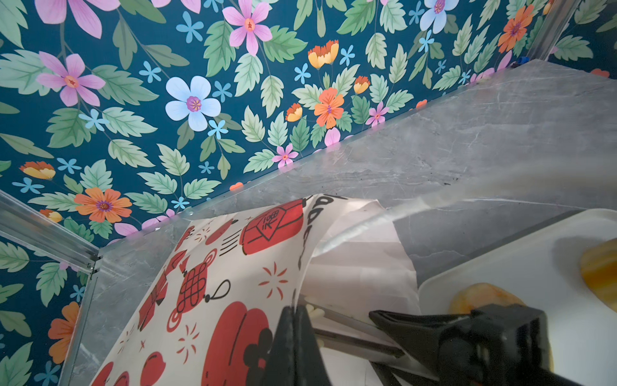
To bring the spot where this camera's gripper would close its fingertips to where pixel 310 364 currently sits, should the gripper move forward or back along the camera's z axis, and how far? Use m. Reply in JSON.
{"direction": "back", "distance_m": 0.030}

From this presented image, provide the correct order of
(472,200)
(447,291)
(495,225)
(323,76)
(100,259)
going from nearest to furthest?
(447,291) < (495,225) < (472,200) < (323,76) < (100,259)

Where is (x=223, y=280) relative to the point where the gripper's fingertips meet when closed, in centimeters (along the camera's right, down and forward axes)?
(-4.7, 0.1, 4.9)

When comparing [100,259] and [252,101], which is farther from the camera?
[100,259]

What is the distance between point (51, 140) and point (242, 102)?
0.30 metres

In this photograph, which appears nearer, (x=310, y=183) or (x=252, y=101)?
(x=252, y=101)

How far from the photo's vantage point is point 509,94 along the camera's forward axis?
0.48 meters

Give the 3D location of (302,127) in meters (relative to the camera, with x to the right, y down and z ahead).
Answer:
(0.014, -0.140, 0.473)

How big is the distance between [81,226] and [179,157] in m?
0.24

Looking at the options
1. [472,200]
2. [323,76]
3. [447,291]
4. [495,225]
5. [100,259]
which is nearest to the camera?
[447,291]

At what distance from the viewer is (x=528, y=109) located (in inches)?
17.51

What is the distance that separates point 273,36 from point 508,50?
61.4 cm

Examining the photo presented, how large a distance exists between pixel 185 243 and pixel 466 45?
0.68 meters

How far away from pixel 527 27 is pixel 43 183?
41.88 inches

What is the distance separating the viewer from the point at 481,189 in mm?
357

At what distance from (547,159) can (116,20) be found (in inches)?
26.89

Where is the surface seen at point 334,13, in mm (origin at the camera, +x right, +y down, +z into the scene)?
(65, -288, 363)

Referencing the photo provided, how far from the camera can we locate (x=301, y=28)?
360mm

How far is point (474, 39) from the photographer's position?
0.49 metres

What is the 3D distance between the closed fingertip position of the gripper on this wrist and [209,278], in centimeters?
8.9

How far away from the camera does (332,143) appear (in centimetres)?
52.7

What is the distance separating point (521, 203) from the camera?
12.96 inches

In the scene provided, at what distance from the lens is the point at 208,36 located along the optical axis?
1.064ft

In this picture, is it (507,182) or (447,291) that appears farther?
(507,182)

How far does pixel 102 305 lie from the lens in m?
0.37

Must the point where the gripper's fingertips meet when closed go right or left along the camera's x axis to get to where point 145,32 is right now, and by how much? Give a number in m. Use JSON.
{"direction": "left", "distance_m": 0.207}

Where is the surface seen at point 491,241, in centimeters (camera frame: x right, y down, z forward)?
(27.8, 6.0, 30.5)
